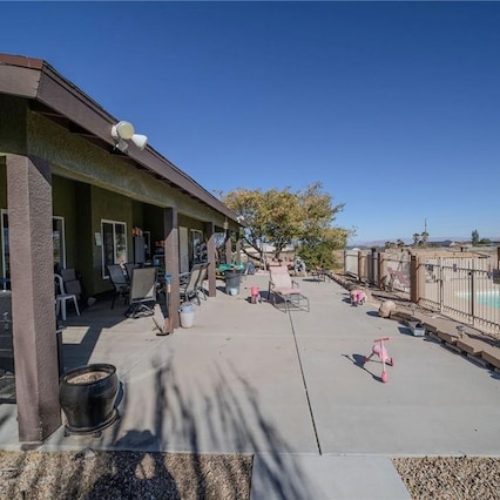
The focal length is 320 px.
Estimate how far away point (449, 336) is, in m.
5.371
